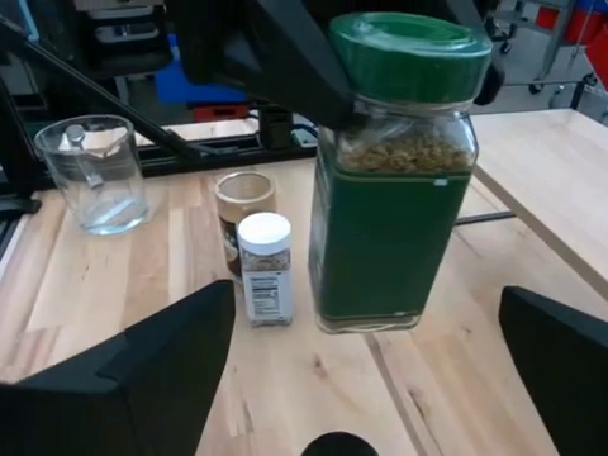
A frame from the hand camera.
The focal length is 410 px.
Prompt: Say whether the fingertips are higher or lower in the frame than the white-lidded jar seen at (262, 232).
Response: lower

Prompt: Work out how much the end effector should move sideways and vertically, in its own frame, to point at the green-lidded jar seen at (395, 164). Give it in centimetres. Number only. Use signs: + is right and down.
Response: +0.7, -3.3

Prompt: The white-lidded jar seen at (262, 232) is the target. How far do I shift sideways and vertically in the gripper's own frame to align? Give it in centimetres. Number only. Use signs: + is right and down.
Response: -6.9, +6.7

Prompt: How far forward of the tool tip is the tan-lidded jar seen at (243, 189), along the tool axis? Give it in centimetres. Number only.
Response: 30.3

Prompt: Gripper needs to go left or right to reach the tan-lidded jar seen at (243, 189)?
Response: left

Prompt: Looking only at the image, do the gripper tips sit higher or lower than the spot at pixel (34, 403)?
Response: higher

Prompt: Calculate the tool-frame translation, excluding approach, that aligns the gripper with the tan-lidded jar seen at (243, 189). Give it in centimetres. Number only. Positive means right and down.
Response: -9.9, +4.9

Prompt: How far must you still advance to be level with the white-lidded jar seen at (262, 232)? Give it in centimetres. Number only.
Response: 23.0

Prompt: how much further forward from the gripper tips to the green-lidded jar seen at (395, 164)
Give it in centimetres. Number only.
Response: 1.8

